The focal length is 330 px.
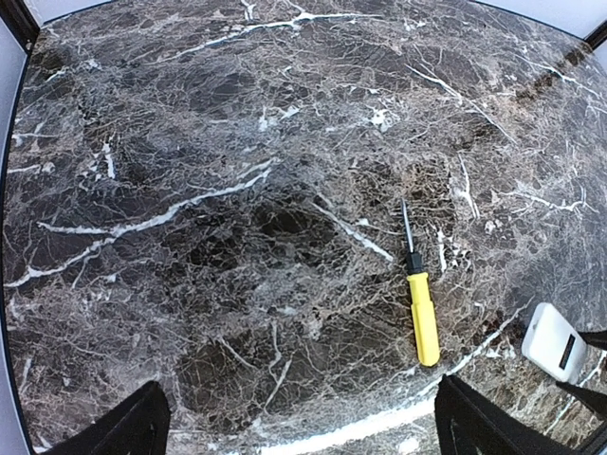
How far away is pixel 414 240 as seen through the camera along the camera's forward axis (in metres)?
0.283

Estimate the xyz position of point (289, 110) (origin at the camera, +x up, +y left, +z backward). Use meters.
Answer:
(0.113, 0.006, -0.296)

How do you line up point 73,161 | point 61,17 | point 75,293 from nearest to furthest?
point 75,293 < point 73,161 < point 61,17

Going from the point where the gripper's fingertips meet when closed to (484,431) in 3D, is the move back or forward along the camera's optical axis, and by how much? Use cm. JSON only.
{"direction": "back", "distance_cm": 3.1}

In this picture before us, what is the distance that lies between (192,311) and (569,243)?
44.0cm

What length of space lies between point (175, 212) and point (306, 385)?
17.8cm

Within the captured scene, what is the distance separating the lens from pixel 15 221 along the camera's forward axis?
23.6 cm

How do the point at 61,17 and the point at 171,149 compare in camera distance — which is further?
the point at 61,17

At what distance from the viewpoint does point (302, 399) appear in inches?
9.39

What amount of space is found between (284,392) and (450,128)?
1.025 ft

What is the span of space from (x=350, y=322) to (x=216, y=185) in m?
0.161

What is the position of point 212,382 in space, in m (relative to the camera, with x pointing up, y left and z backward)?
(-0.121, 0.065, -0.233)

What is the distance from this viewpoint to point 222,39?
30.9 centimetres

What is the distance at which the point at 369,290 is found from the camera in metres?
0.266

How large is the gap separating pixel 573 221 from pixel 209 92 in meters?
0.470

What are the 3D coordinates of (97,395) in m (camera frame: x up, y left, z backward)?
(-0.141, 0.167, -0.215)

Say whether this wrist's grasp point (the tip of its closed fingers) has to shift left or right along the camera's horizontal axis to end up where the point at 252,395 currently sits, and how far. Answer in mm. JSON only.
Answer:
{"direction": "left", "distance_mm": 37}

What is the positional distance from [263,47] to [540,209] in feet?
1.217

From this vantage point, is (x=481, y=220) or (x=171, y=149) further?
(x=481, y=220)

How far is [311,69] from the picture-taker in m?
0.312

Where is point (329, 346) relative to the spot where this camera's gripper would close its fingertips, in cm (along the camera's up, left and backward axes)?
(-4.1, -2.5, -15.9)

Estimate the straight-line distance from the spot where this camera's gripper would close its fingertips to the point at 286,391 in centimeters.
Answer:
16.5

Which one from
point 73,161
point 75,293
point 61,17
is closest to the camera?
point 75,293

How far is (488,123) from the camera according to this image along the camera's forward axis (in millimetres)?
332

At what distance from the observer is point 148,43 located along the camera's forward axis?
0.297 m

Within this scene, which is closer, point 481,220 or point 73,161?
point 73,161

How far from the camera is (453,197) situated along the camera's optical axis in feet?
0.982
